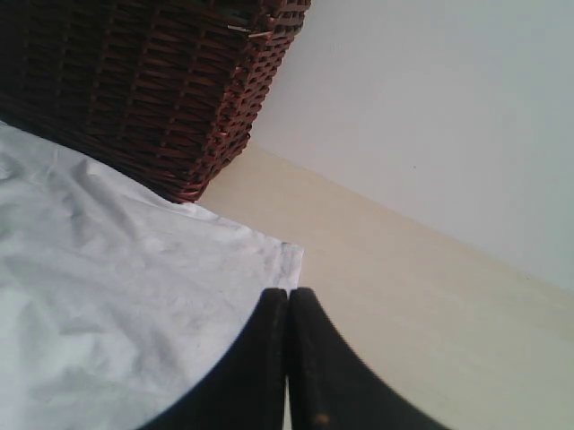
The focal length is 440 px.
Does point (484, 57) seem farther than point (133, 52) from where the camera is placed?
Yes

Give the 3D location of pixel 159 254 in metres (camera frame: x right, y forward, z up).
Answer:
(-0.112, 0.394, -0.051)

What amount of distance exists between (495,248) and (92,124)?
1.907ft

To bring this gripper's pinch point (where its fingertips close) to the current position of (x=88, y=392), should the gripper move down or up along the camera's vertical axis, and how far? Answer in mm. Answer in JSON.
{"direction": "down", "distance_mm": 88}

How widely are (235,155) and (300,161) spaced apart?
123mm

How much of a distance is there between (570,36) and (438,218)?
0.944 feet

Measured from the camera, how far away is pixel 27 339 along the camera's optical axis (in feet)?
0.932

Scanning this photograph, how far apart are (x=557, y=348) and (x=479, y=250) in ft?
0.589

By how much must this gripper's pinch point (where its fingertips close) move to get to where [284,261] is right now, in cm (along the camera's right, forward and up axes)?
(0.0, 34.5, -3.5)

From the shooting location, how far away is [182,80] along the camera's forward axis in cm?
40.5

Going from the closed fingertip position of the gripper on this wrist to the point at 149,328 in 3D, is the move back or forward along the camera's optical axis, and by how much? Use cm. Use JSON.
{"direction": "forward", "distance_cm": 20.8}

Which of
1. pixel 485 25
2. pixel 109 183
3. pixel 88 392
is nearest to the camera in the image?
pixel 88 392

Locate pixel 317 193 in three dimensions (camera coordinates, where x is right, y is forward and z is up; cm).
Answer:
(4.6, 63.0, 0.5)

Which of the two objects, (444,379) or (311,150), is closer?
(444,379)

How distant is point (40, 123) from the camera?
460mm

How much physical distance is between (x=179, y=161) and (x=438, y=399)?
32.7cm

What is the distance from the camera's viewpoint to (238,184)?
56.4 cm

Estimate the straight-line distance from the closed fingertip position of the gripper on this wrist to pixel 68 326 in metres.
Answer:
0.240

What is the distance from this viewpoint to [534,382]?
1.518ft

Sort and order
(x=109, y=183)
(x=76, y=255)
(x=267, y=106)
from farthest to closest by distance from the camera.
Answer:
(x=267, y=106) → (x=109, y=183) → (x=76, y=255)

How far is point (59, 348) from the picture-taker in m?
0.288

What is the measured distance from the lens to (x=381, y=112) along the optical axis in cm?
62.2

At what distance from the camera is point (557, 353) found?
1.729 ft

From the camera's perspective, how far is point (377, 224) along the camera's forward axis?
62.4 cm

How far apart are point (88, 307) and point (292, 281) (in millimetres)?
193

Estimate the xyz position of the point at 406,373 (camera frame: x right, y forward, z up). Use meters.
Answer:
(0.109, 0.399, -0.158)

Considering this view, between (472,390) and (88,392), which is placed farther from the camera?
(472,390)
